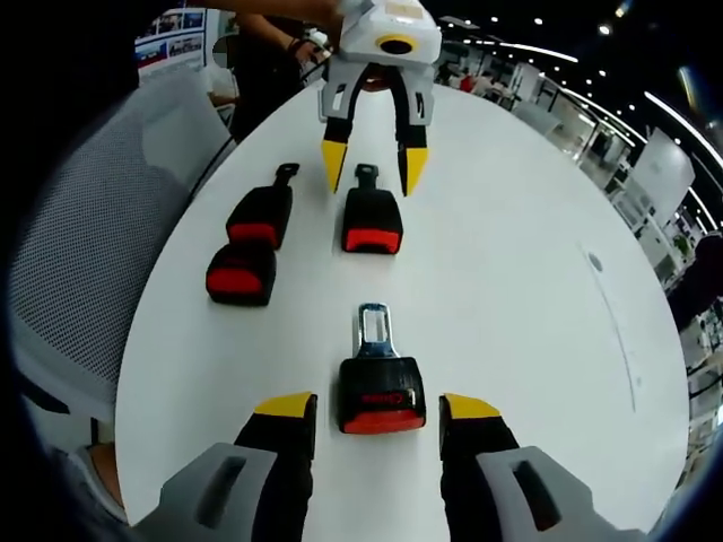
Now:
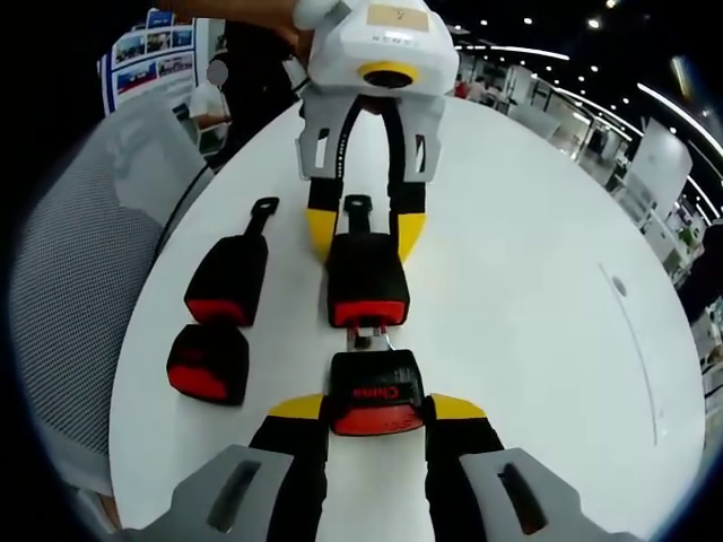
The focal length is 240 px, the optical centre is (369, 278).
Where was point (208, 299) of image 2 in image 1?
[248, 223]
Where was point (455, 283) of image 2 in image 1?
[441, 232]
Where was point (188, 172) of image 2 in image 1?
[214, 141]
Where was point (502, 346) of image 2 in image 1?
[478, 280]
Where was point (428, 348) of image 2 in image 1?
[418, 272]
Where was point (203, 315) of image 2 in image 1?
[242, 236]
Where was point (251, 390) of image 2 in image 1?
[275, 296]
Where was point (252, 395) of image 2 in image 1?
[276, 300]
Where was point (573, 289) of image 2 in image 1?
[547, 253]
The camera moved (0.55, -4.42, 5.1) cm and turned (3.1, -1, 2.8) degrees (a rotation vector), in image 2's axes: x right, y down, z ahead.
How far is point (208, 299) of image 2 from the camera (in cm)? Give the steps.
Match in image 1: (248, 223)
Lens distortion: too large to triangulate
Depth ≈ 13.1 cm
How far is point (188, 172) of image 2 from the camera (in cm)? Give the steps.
Match in image 1: (214, 141)
Lens distortion: too large to triangulate
Depth ≈ 25.7 cm
